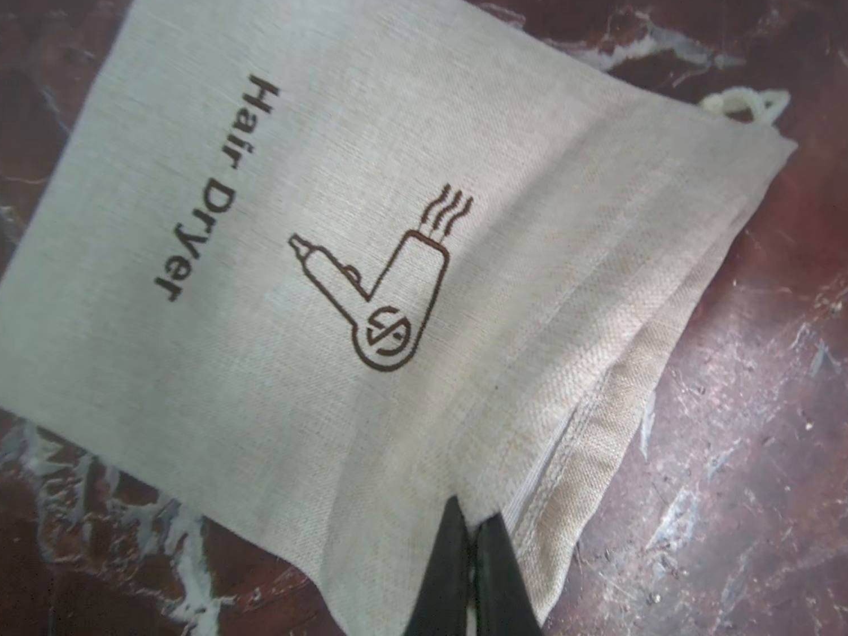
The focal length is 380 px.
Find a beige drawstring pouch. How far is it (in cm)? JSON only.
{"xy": [368, 258], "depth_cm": 14.9}
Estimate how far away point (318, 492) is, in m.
0.150
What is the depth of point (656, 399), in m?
0.145
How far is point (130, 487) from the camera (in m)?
0.156
